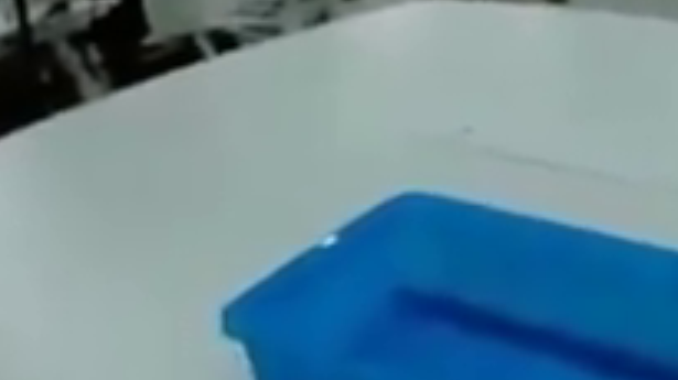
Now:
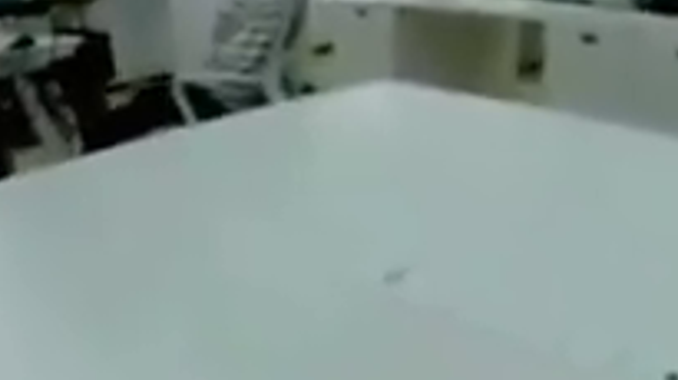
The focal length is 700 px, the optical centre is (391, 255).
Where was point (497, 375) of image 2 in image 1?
[559, 193]
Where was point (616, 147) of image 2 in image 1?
[645, 33]
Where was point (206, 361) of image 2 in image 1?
[302, 205]
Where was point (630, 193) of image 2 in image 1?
[660, 66]
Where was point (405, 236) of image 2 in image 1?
[462, 106]
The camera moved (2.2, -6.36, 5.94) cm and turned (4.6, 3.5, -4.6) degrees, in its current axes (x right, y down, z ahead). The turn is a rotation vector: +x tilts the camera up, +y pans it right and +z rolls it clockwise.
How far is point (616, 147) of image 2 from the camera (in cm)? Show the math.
Same point in image 1: (645, 33)
Lens distortion: too large to triangulate
Depth ≈ 81.3 cm
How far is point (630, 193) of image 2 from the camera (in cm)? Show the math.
Same point in image 1: (660, 66)
Lens distortion: too large to triangulate
Depth ≈ 66.2 cm
